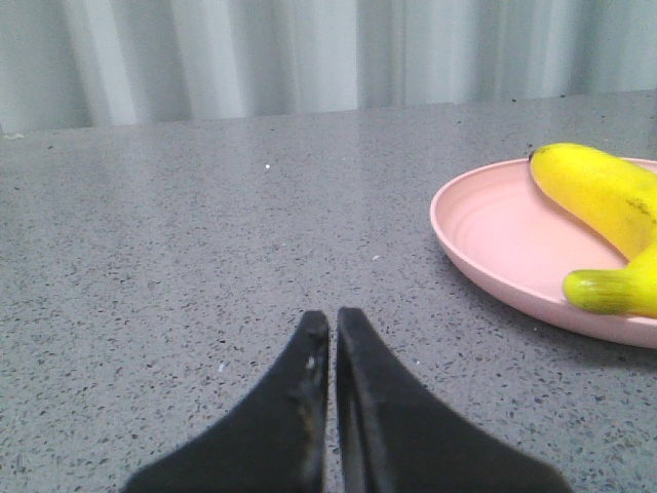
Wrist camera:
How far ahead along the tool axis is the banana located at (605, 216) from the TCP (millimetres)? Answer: The remaining forward travel before the fingers are even with the banana located at (605, 216) is 168 millimetres.
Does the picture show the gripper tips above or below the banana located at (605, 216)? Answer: In the picture, the gripper tips are below the banana located at (605, 216).
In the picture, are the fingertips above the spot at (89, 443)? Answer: Yep.
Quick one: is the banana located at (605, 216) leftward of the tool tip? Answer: Nope
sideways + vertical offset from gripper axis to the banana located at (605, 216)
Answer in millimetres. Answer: The alignment correction needed for the banana located at (605, 216) in the gripper's frame is 156 millimetres to the right and 22 millimetres down.
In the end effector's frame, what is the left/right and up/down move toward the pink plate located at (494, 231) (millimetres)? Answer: The alignment correction needed for the pink plate located at (494, 231) in the gripper's own frame is 108 millimetres to the right and 45 millimetres down.
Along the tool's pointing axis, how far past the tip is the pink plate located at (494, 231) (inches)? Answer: The along-axis distance from the fingertips to the pink plate located at (494, 231) works out to 8.0 inches.
